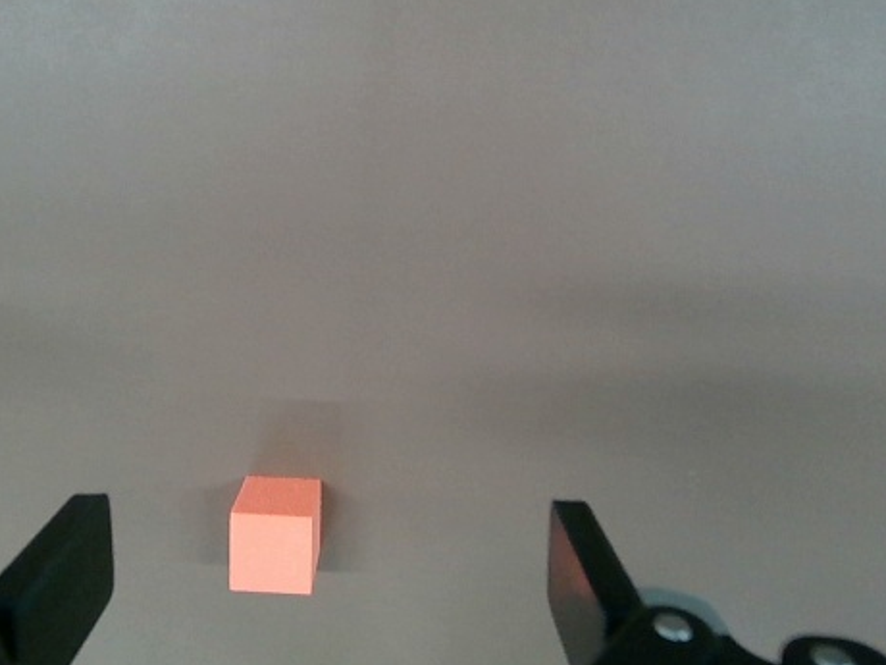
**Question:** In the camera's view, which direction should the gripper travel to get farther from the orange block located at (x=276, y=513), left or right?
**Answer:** right

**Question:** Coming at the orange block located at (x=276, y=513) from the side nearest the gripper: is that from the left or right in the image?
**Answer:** right

